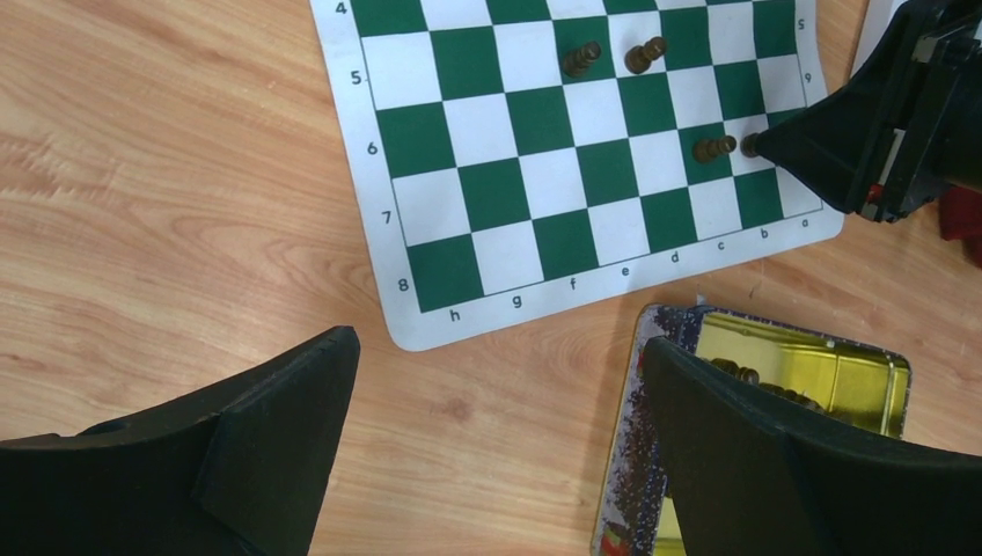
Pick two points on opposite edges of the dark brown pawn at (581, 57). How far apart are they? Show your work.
True size ~ 2.5 cm
Edge pixels: (565, 73), (597, 42)
Apparent size = sqrt((597 - 565)**2 + (73 - 42)**2) = 45 px
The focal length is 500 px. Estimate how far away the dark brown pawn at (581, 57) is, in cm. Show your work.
Depth = focal length * true size / apparent size = 500 * 2.5 / 45 = 27.8 cm
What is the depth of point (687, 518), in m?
0.113
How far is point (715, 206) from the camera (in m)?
0.329
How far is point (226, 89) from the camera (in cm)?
24.4
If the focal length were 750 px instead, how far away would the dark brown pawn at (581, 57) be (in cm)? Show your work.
Depth = focal length * true size / apparent size = 750 * 2.5 / 45 = 41.7 cm
